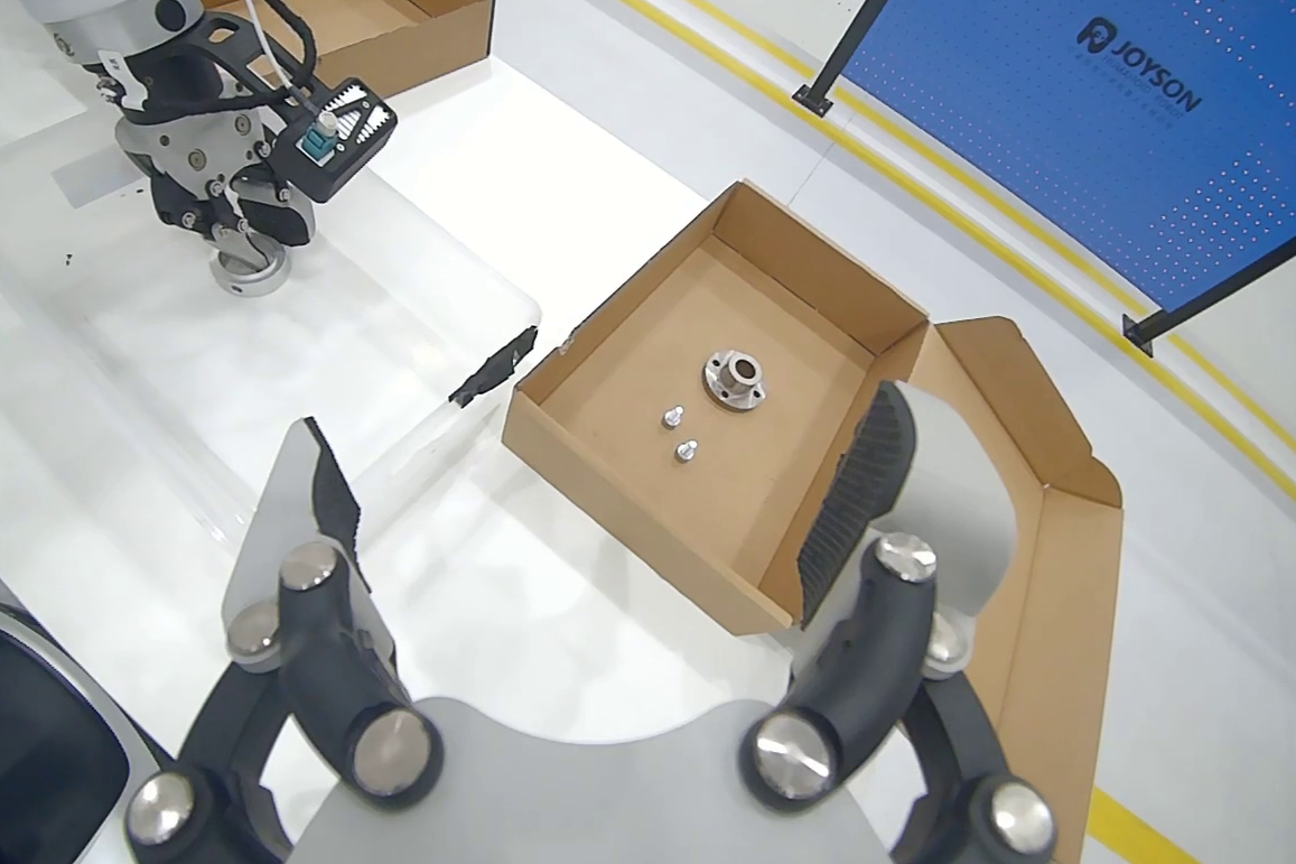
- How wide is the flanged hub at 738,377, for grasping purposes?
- ~4.8 cm
